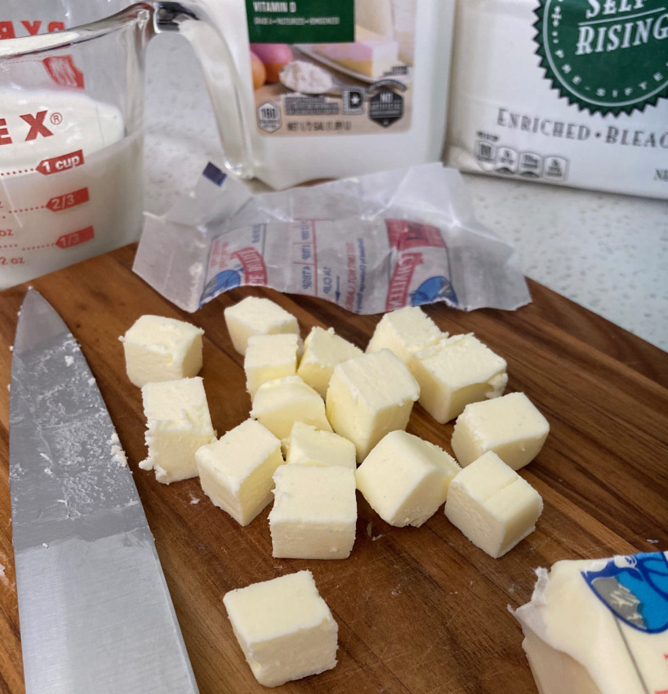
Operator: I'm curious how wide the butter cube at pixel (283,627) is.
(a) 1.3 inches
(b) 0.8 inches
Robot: b
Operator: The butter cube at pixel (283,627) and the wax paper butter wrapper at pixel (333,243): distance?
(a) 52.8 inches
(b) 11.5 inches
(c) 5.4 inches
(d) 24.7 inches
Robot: c
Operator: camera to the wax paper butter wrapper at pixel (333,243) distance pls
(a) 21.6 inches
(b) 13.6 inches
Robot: b
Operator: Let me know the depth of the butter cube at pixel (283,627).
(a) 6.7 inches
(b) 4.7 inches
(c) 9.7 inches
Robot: c
